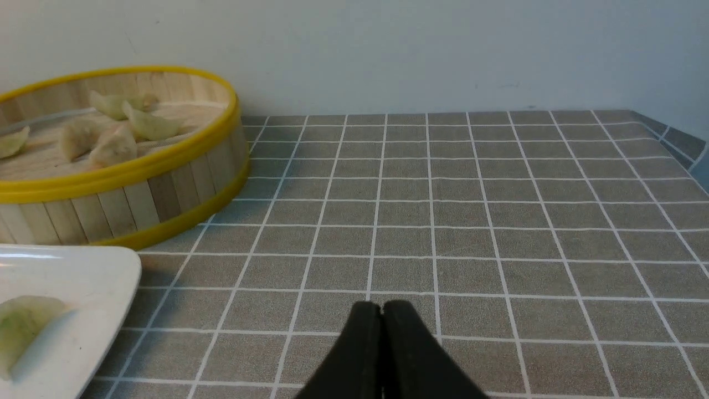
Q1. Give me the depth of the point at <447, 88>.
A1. 23.0 in

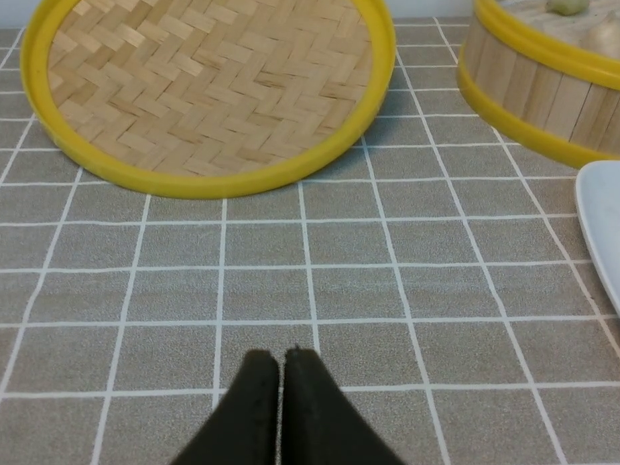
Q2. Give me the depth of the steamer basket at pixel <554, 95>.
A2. 15.6 in

